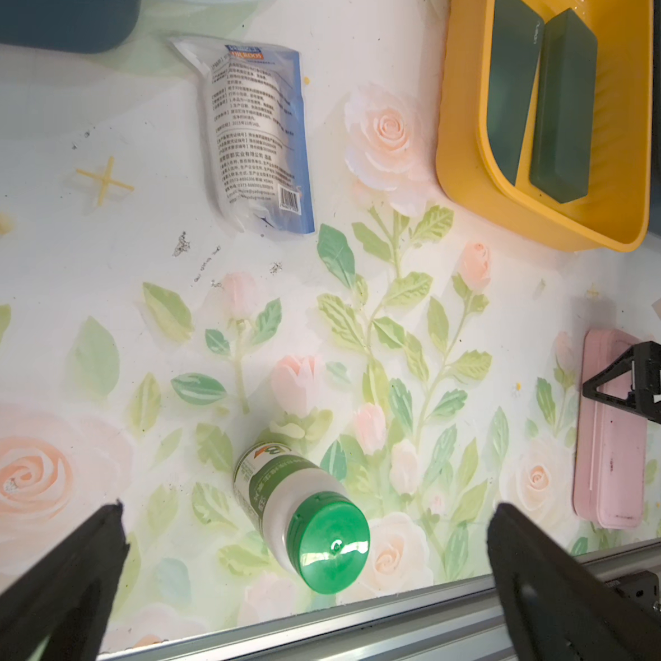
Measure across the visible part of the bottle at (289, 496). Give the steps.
Real size ~ 10.2 cm
Opposite edges: (253, 446), (353, 582)
Apparent size = sqrt((353 - 253)**2 + (582 - 446)**2) = 169 px
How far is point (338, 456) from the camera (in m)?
0.30
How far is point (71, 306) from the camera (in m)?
0.23
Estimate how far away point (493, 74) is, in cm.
37.5
